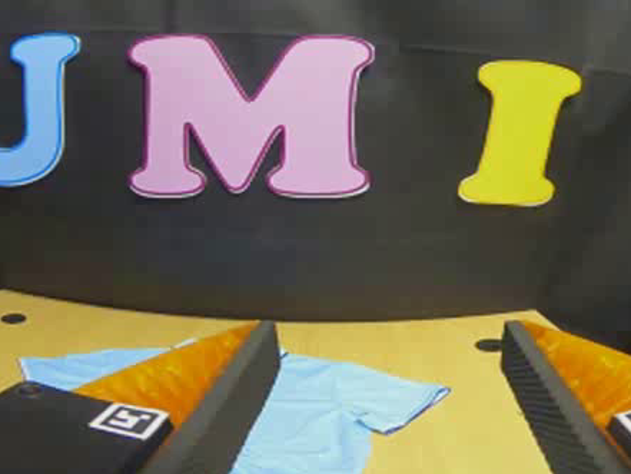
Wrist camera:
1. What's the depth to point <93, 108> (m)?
0.607 metres
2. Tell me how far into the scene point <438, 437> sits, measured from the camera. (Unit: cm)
47.1 centimetres
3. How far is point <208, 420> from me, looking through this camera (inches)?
3.6 inches
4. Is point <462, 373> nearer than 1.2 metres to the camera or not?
yep
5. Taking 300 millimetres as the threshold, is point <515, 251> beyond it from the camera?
yep
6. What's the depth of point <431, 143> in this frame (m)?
0.643 metres
